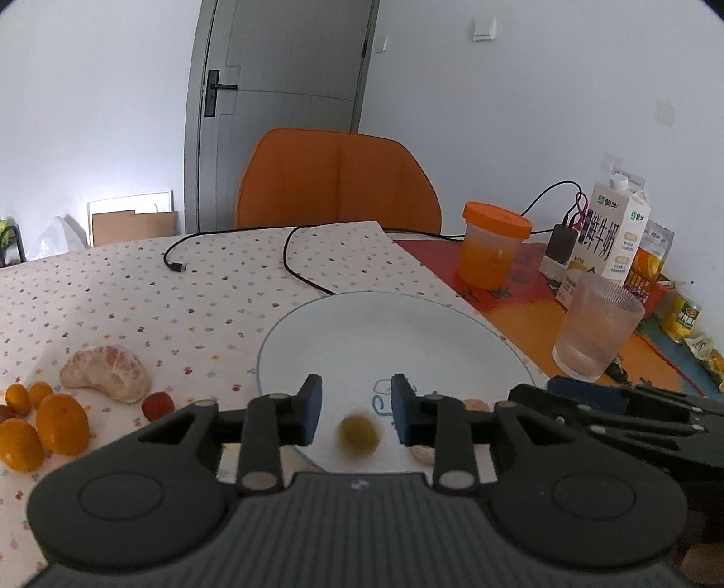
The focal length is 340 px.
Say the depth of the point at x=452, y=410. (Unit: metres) 0.094
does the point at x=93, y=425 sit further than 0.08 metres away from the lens Yes.
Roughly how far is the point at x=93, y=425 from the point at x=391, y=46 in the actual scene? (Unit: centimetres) 174.7
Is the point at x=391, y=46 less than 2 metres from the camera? Yes.
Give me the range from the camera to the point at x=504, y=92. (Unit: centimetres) 82.4
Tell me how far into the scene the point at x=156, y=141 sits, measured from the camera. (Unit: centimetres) 125.1
